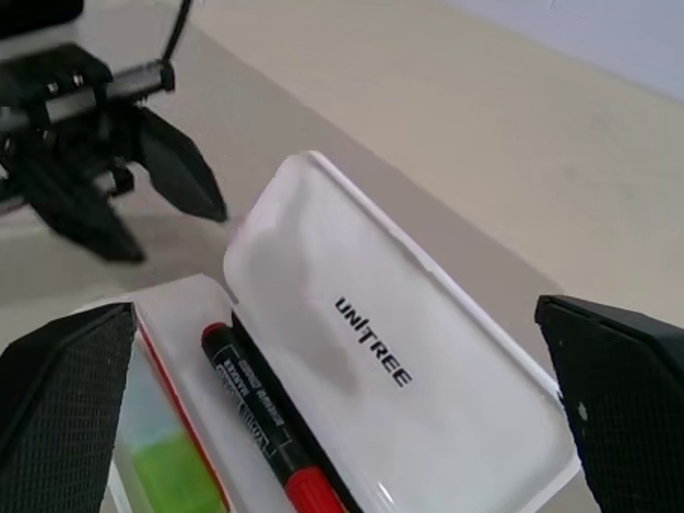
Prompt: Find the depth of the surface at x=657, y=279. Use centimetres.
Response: Approximately 42.8 centimetres.

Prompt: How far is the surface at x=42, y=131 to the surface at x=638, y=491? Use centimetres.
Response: Approximately 22.4 centimetres.

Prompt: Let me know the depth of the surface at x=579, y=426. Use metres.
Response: Approximately 0.090 metres.

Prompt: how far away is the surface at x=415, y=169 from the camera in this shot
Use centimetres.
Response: Approximately 49.8 centimetres.

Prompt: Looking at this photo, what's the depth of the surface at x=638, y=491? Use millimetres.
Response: Approximately 76 millimetres.

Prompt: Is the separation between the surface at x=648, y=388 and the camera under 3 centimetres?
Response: No.

